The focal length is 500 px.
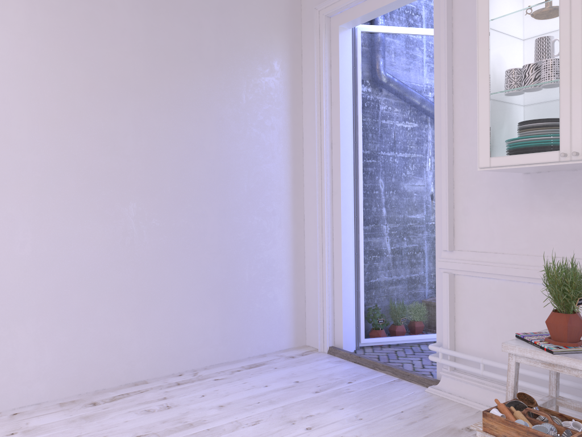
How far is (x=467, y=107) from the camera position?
2.75 m

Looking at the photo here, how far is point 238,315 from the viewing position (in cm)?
360

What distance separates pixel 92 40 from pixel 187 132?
0.78 metres

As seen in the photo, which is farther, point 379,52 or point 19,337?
point 379,52

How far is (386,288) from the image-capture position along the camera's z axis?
386cm

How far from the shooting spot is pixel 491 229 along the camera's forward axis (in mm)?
2658

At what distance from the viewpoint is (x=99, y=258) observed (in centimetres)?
302

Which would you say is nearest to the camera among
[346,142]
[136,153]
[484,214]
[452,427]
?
[452,427]

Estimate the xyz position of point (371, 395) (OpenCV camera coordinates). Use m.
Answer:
(0.46, 1.01, 2.88)

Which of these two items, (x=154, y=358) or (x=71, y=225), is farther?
(x=154, y=358)

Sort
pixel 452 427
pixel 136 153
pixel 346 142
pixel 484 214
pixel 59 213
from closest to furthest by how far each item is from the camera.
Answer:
pixel 452 427 < pixel 484 214 < pixel 59 213 < pixel 136 153 < pixel 346 142

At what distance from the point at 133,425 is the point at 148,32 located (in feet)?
7.60

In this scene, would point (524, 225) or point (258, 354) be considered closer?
point (524, 225)

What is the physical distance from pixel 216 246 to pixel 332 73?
1.52 meters

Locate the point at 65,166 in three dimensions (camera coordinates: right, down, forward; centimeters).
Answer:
(-130, -30, 290)

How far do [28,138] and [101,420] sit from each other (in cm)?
157

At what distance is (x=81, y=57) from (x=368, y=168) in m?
2.08

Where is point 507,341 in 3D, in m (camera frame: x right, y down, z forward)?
(0.86, 0.49, 2.01)

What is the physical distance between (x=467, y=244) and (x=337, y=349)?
1358 millimetres

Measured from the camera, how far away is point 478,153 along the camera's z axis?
2.26 m

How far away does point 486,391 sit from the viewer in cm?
269

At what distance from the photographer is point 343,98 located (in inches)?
145

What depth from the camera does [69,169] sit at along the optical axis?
2.92 meters
